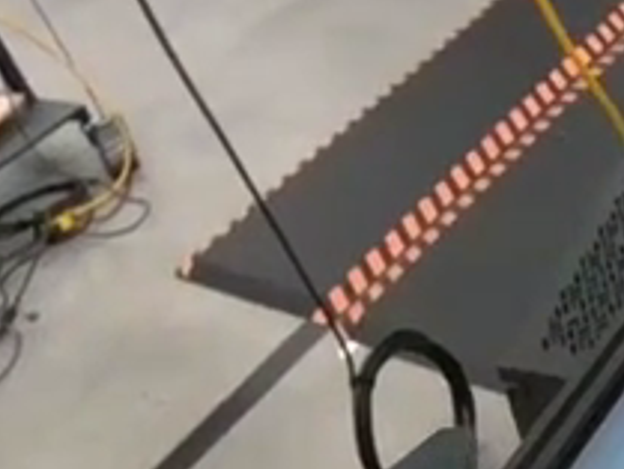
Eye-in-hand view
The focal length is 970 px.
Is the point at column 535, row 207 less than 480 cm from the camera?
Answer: Yes
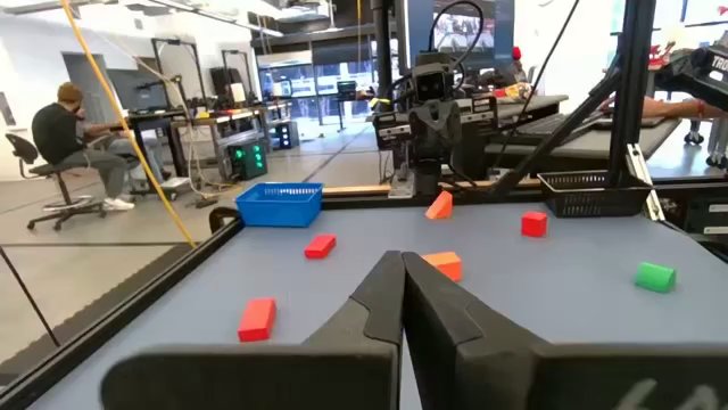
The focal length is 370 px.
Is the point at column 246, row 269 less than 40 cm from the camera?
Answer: No
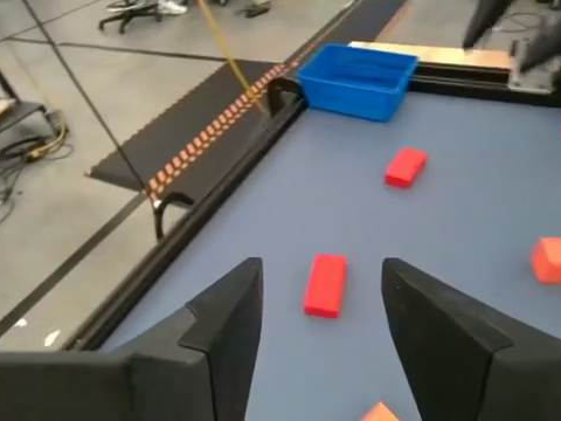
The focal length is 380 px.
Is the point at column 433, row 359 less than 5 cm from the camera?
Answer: No
